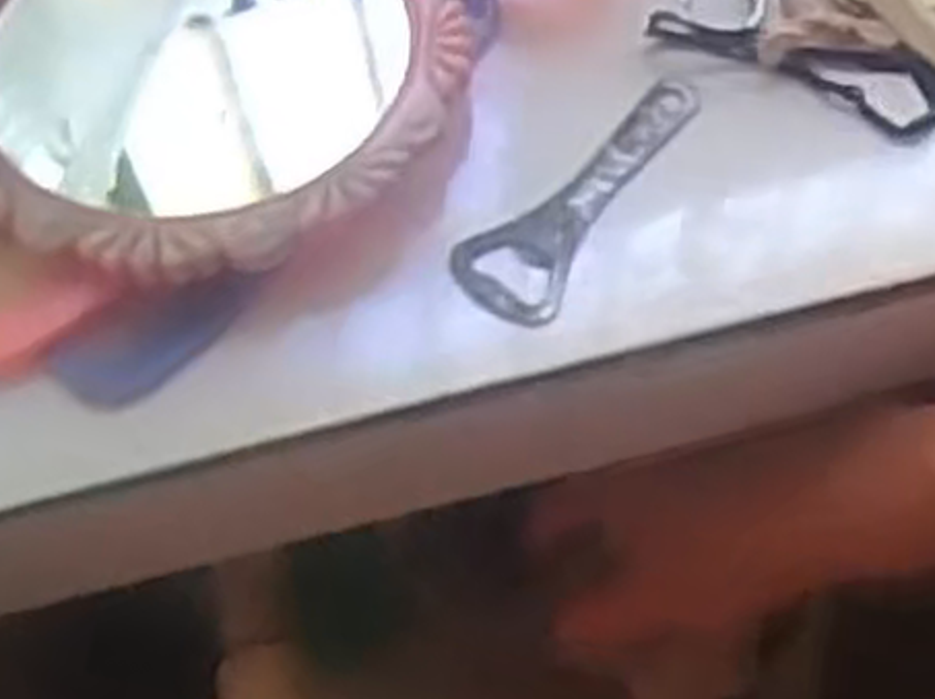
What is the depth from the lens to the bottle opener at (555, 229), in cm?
50.5
